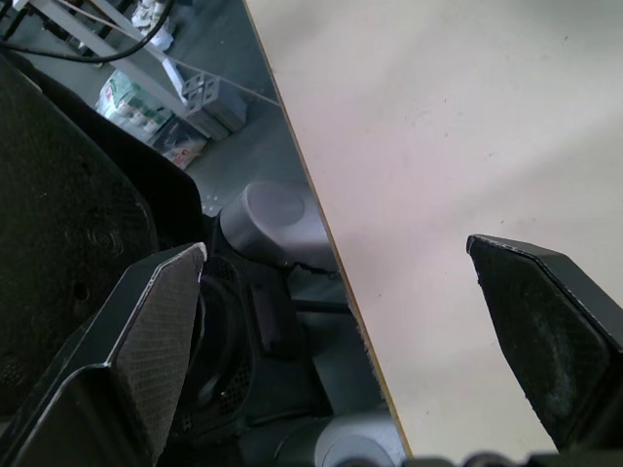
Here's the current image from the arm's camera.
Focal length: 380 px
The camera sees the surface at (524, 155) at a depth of 164 mm.
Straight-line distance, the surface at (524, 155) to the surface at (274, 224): 276 mm.
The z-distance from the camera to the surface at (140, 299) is 68 mm.
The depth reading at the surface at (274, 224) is 405 mm.
